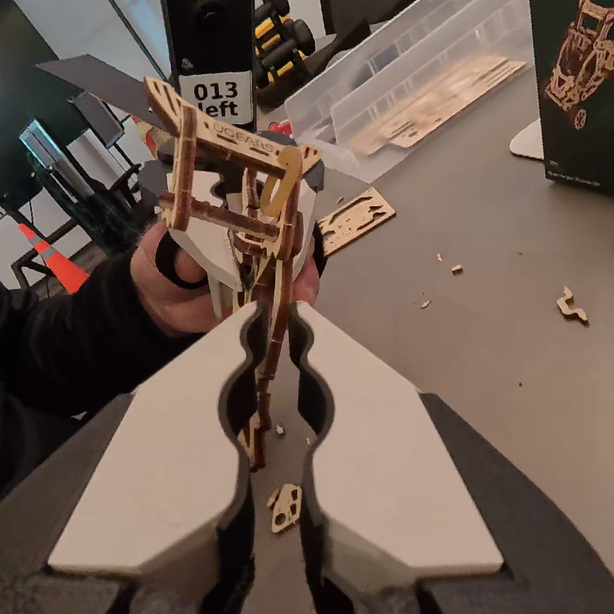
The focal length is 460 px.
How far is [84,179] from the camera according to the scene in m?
1.796

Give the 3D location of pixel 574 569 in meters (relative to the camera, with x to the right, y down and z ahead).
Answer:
(0.036, 0.036, 0.063)

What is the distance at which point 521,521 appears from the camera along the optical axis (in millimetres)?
69

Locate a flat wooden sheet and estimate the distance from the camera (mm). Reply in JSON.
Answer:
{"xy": [355, 218], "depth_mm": 535}

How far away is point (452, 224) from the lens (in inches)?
16.92

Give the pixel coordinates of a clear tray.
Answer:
(414,78)

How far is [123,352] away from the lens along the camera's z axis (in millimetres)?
345

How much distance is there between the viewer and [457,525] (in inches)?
2.67

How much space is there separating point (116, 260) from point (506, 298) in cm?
27.8

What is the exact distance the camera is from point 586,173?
1.159ft

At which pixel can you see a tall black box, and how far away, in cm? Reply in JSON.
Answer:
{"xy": [606, 36], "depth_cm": 29.2}

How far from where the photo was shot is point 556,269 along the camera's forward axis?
1.057 ft

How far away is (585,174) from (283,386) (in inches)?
10.64

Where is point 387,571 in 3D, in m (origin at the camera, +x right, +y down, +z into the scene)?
(0.011, 0.037, 0.062)

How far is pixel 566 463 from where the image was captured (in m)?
0.222
